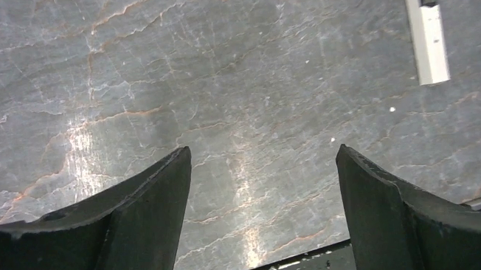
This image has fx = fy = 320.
Input: Check whether the remote control @ (426, 26) sits less than 20 centimetres away from the jaw tips.
Output: No
